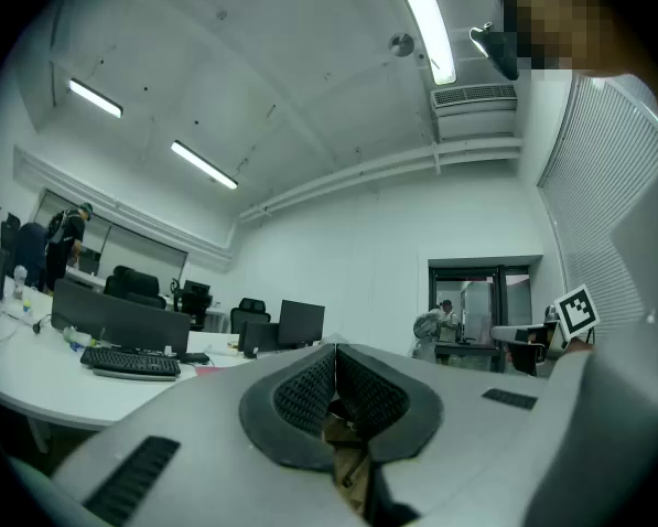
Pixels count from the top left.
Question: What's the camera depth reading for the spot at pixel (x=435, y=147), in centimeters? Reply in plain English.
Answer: 130 cm.

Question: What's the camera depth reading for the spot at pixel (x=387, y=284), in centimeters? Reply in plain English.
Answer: 169 cm.

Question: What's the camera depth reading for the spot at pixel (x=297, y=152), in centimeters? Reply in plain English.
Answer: 232 cm.

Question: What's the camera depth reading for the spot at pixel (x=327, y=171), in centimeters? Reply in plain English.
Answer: 263 cm.

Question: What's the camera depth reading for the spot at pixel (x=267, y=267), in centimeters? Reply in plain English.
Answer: 294 cm.

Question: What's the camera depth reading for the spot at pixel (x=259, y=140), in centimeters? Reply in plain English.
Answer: 212 cm.

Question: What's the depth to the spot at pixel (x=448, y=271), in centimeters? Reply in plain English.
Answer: That's 155 cm.

